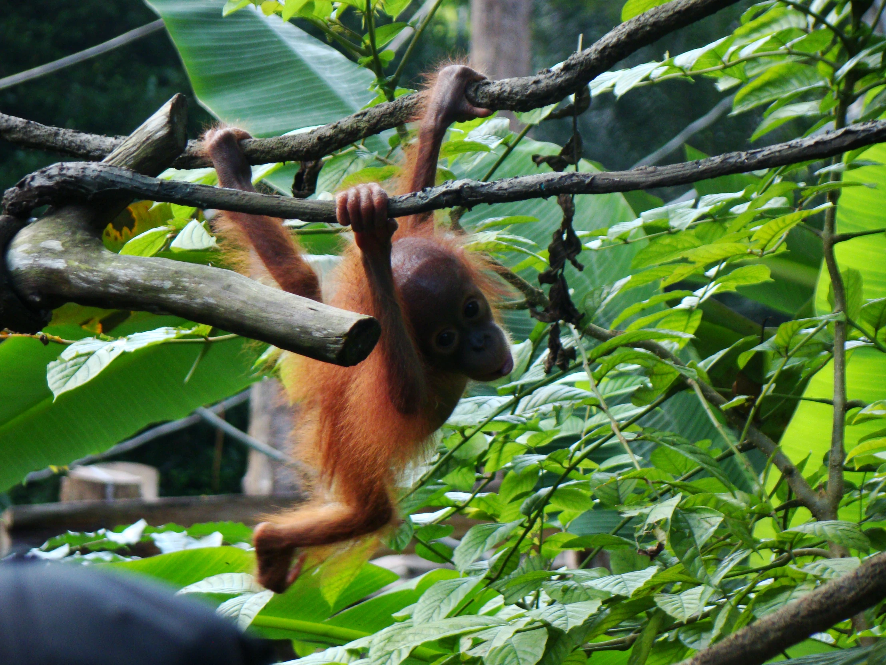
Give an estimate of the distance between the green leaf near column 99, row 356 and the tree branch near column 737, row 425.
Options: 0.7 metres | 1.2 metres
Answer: 0.7 metres
